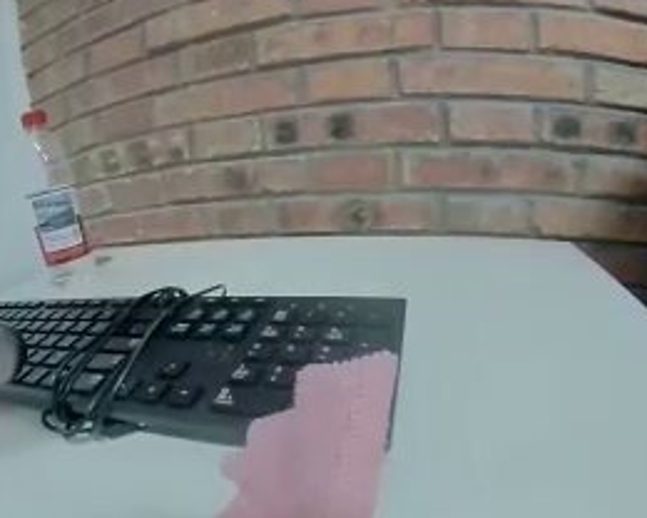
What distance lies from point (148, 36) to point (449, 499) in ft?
2.283

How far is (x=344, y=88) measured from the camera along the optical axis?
1.646 feet

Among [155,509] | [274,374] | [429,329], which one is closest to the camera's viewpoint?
[155,509]

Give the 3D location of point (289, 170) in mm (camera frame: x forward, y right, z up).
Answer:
(551, -48, 128)

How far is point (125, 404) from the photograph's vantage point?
0.161m

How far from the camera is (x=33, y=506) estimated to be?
122mm

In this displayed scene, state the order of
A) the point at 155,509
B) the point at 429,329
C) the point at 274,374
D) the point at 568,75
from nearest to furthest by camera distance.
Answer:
1. the point at 155,509
2. the point at 274,374
3. the point at 429,329
4. the point at 568,75

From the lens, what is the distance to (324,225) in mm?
560

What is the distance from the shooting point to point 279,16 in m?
0.495

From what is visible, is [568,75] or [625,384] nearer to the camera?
[625,384]

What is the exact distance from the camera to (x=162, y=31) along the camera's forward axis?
0.538 m

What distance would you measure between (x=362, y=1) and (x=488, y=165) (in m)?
0.269

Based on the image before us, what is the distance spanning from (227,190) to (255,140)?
88mm

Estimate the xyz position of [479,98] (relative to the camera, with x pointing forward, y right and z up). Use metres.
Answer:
(0.461, 0.194, 0.211)

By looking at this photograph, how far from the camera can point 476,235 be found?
0.507m

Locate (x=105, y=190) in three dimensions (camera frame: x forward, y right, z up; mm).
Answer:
(643, -390, 137)

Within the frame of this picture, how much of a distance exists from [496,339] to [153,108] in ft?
1.954

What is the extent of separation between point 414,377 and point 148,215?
581 millimetres

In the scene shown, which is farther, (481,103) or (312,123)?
(312,123)

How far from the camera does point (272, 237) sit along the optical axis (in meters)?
0.585

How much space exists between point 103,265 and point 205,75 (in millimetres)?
325

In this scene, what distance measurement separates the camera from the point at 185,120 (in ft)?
1.871
